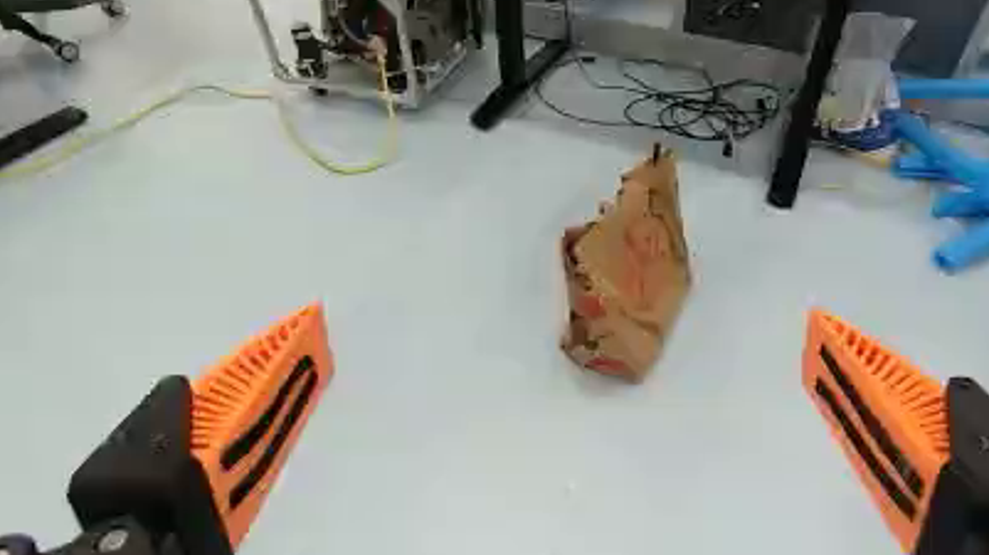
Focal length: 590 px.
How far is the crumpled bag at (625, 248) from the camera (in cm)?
106.4
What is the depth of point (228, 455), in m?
0.123
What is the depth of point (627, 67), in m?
2.017
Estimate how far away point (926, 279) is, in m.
1.297
